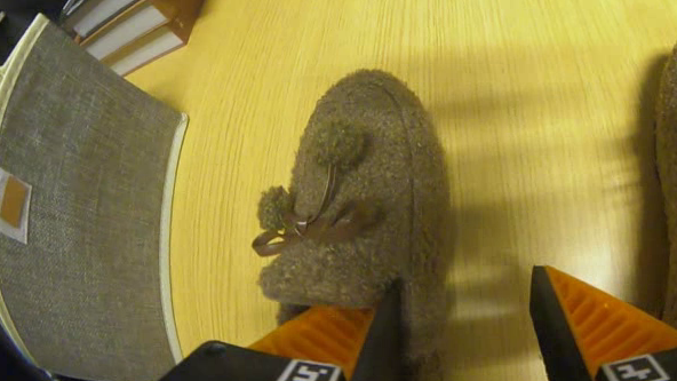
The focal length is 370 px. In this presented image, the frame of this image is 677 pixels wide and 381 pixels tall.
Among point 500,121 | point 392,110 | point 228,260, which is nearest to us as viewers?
point 392,110

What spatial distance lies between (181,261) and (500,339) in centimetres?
24.8

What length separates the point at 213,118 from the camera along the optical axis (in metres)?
0.317

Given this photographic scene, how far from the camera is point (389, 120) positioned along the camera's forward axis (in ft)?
0.540

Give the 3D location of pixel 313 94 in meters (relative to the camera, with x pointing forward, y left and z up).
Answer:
(0.274, 0.021, 0.080)

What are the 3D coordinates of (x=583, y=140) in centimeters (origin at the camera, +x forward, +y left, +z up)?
(18.2, -14.0, 3.0)

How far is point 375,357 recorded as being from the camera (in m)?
0.100

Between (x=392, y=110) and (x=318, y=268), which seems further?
(x=392, y=110)

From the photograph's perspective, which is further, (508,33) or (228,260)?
(228,260)

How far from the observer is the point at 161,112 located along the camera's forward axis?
29.4 centimetres

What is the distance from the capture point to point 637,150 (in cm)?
16.5

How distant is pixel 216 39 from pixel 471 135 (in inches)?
11.37

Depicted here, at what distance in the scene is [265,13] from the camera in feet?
1.083

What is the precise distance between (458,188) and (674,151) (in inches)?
4.82

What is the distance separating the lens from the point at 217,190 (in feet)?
0.965

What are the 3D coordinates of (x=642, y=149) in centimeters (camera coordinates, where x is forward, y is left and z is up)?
(16.3, -17.2, 2.1)

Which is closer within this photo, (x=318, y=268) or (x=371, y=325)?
(x=371, y=325)

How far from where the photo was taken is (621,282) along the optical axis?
0.158m

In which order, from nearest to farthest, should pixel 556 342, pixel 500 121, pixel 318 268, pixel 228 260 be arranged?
1. pixel 556 342
2. pixel 318 268
3. pixel 500 121
4. pixel 228 260

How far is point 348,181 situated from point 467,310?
0.110 metres

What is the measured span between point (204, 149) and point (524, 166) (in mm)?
254

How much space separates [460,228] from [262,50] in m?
0.242

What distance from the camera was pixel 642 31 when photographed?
172 mm
